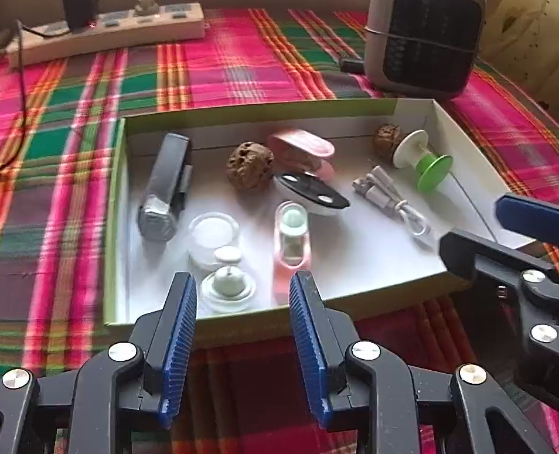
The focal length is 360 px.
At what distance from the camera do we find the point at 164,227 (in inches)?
7.22

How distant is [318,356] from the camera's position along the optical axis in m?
0.083

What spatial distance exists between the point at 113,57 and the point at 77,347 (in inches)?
12.84

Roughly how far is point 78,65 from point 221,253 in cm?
31.3

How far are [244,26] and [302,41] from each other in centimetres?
8.4

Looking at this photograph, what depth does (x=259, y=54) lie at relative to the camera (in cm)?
36.2

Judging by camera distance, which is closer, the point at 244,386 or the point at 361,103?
the point at 244,386

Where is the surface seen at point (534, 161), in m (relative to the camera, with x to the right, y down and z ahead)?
(0.261, -0.058, 0.296)

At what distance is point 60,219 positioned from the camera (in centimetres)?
19.8

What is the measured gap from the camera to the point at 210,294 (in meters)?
0.165

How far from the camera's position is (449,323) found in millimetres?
183

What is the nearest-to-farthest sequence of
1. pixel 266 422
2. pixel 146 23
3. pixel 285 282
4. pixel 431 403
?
1. pixel 431 403
2. pixel 266 422
3. pixel 285 282
4. pixel 146 23

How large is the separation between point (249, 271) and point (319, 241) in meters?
0.045

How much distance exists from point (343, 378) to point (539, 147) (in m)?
0.379

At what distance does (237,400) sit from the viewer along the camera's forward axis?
0.492ft

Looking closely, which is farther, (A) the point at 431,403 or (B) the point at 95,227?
(B) the point at 95,227

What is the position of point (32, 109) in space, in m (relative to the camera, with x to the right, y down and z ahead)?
(-0.231, -0.107, 0.268)

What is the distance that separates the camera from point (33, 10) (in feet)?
1.361

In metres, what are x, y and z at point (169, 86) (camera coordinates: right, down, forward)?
(-0.099, -0.127, 0.300)

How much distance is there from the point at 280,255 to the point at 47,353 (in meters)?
0.129

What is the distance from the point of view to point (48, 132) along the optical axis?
24.8 cm

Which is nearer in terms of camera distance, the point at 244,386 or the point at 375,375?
the point at 375,375

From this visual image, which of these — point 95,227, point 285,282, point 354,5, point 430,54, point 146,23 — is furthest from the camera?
point 354,5
